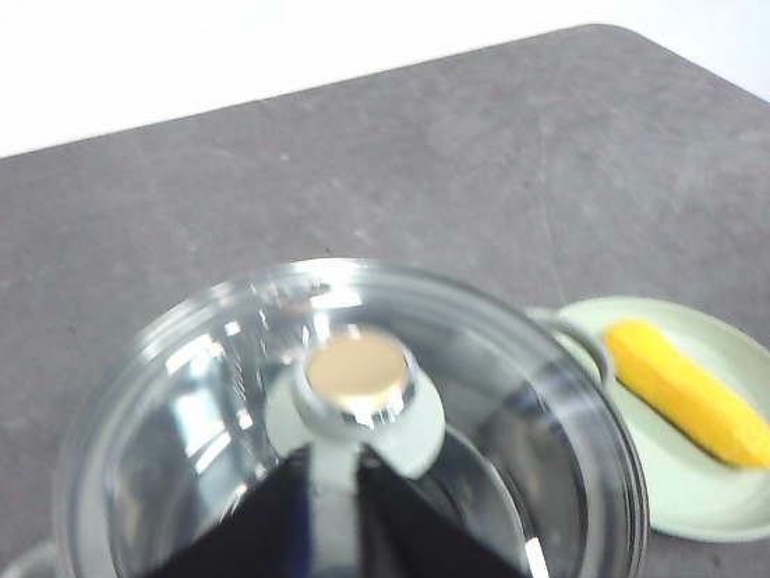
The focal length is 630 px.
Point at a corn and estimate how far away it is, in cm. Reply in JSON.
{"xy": [681, 390], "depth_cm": 42.7}
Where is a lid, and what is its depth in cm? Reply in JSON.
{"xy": [334, 355], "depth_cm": 23.6}
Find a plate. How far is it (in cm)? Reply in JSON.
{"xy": [703, 499], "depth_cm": 40.5}
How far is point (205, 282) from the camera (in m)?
0.545
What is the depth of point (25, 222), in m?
0.601
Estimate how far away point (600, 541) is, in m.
0.272
